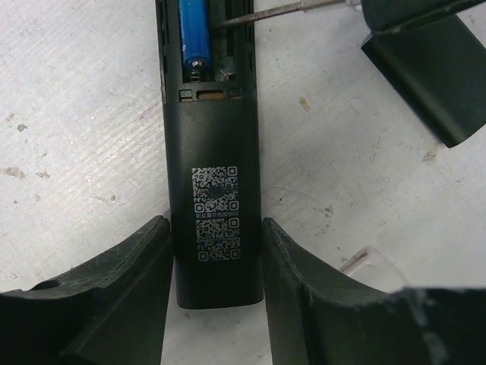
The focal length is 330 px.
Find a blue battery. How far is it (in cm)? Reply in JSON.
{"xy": [194, 23], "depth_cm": 12.8}
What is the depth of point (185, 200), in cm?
13.7
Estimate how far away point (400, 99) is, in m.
0.151
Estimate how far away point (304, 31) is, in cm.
14.5
